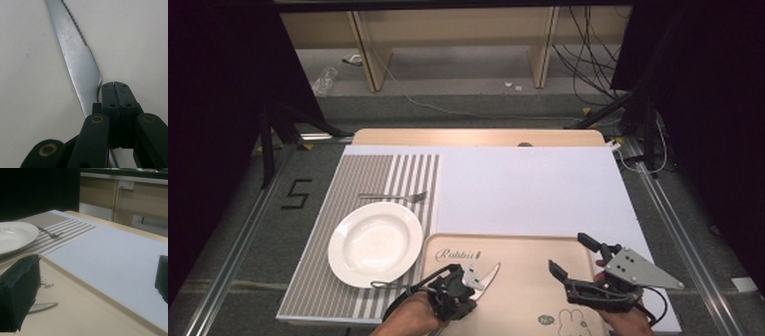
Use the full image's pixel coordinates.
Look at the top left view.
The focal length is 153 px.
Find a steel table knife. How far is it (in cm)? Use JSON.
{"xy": [75, 52], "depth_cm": 11.6}
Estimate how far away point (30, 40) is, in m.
0.12
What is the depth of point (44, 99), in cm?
11.0
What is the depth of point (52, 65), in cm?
11.4
